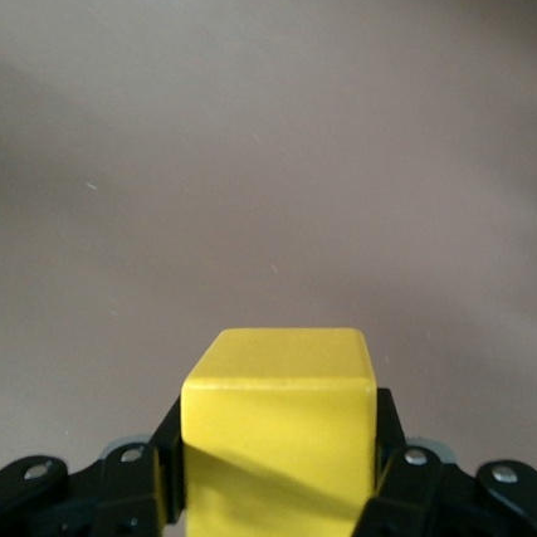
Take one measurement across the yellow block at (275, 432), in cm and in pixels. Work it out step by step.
Actual size ≈ 5.1 cm
Edges: (182, 432), (374, 432)
Size in pixels = 374 − 182 = 192 px
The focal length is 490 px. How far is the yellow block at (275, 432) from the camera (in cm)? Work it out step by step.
Distance = focal length × actual size ÷ size in pixels = 490 × 5.1 ÷ 192 = 13.0 cm
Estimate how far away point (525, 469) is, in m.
0.105
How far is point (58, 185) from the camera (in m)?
0.535
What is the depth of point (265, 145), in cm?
52.0
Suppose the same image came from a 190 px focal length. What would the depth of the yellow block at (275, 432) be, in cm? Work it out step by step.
Distance = focal length × actual size ÷ size in pixels = 190 × 5.1 ÷ 192 = 5.0 cm
